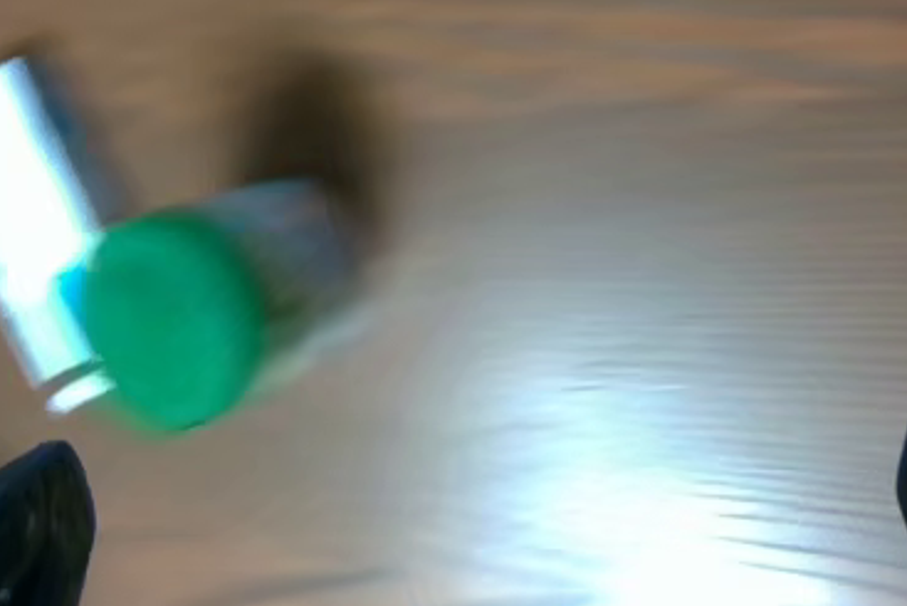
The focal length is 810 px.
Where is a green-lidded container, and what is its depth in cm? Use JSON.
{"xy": [216, 278], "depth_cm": 22.9}
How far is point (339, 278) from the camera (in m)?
0.290
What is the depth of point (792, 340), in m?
0.259
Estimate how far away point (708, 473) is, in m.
0.275
